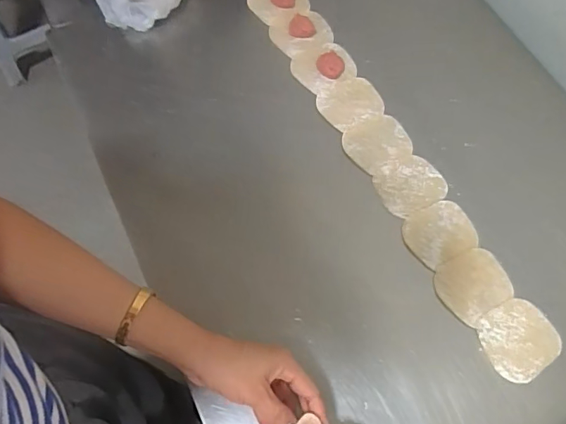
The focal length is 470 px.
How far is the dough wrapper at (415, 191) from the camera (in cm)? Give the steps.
Endpoints: (382, 201), (439, 173)
Real size ~ 7.9 cm
Size in pixels = sqrt((439 - 382)**2 + (201 - 173)**2) = 64 px
Distance = focal length * real size / size in pixels = 470 * 7.9 / 64 = 58.0 cm
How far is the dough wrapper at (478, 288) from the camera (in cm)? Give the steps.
Endpoints: (451, 259), (494, 309)
Real size ~ 7.4 cm
Size in pixels = sqrt((494 - 451)**2 + (309 - 259)**2) = 66 px
Distance = focal length * real size / size in pixels = 470 * 7.4 / 66 = 52.7 cm
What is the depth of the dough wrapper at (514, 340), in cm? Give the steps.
Endpoints: (492, 309), (543, 372)
Real size ~ 8.6 cm
Size in pixels = sqrt((543 - 492)**2 + (372 - 309)**2) = 81 px
Distance = focal length * real size / size in pixels = 470 * 8.6 / 81 = 49.9 cm
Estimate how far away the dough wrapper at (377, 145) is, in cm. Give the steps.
Endpoints: (349, 158), (403, 128)
Real size ~ 7.9 cm
Size in pixels = sqrt((403 - 349)**2 + (158 - 128)**2) = 62 px
Distance = focal length * real size / size in pixels = 470 * 7.9 / 62 = 59.9 cm
